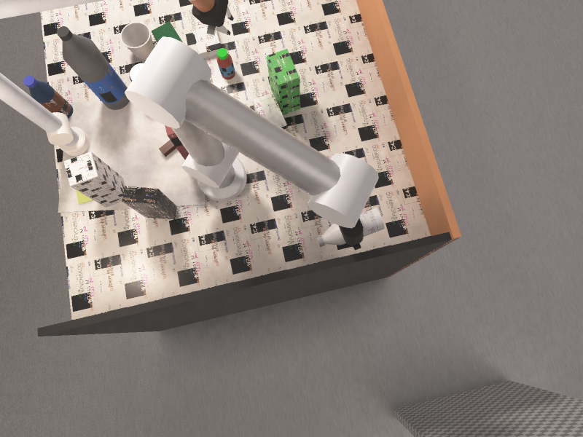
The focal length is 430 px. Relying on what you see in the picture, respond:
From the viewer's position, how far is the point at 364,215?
42.93 inches

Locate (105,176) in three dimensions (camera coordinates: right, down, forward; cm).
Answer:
(-48.7, -11.0, 112.7)

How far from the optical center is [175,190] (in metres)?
1.269

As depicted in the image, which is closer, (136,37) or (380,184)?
(380,184)

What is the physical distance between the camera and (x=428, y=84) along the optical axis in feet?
7.097

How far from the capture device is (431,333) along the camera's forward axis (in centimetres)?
187.5

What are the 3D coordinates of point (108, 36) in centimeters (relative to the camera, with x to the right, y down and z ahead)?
(-59.9, -59.6, 140.7)

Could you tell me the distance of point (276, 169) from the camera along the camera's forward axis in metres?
0.826

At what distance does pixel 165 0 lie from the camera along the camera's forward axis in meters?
1.433

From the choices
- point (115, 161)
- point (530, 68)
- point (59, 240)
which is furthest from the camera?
point (530, 68)

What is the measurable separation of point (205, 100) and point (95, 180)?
1.622 ft

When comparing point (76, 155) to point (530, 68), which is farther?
point (530, 68)

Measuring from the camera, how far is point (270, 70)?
120.2cm

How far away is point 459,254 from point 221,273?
1.215 metres

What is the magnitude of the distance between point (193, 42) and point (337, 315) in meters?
1.237

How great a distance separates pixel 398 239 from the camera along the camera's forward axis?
1.217m

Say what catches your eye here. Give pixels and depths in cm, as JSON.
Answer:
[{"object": "cup", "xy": [138, 38], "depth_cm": 137.3}, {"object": "bottle", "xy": [47, 96], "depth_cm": 121.9}, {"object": "box", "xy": [284, 81], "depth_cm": 115.4}]

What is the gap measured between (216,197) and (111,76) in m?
0.452
